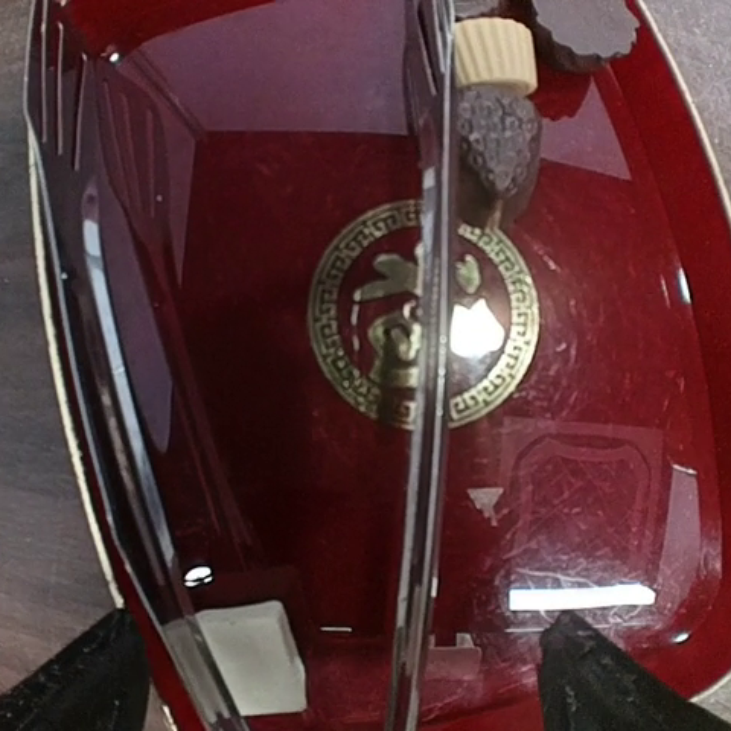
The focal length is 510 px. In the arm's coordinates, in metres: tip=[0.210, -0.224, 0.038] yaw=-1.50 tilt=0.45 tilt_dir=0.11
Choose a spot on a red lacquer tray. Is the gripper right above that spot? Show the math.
Red lacquer tray: pixel (224, 156)
Going straight down, the gripper lands at: (344, 595)
Gap right in the image ~ -0.031 m
Gap up in the image ~ 0.110 m
Image right, in the arm's axes = (cos(yaw), sin(yaw)) = (cos(-1.50), sin(-1.50)) = (0.071, -0.997)
Image up, in the arm's axes = (-sin(yaw), cos(yaw)) = (0.997, 0.071)
Move = gap right * image right + gap up * image up = -0.031 * (0.071, -0.997) + 0.110 * (0.997, 0.071) = (0.107, 0.039) m
New position = tip + move = (0.210, -0.224) + (0.107, 0.039) = (0.317, -0.185) m
Length of the move = sqrt(0.107**2 + 0.039**2) = 0.114 m
Lined up (within 0.02 m)? 0.114 >= 0.02, so no
